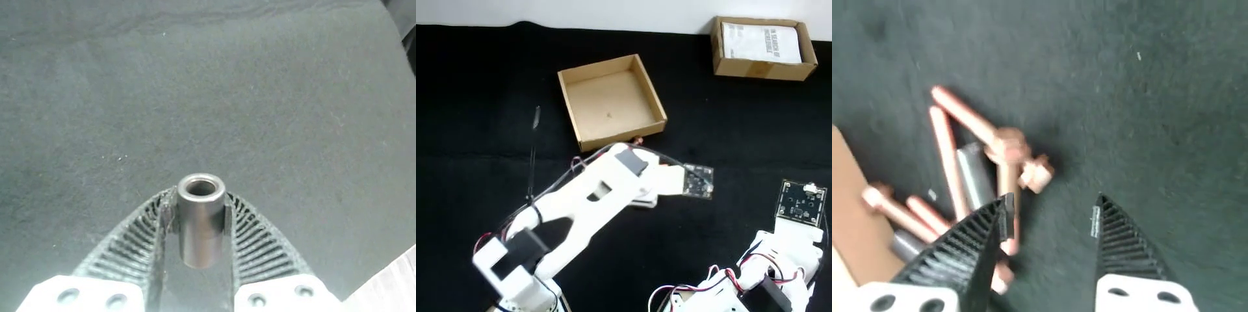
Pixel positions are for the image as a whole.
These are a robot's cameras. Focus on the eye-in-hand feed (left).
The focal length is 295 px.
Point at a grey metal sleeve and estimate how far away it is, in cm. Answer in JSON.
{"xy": [200, 218], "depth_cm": 12.0}
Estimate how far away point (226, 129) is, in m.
0.261
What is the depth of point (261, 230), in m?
0.103
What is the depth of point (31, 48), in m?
0.215
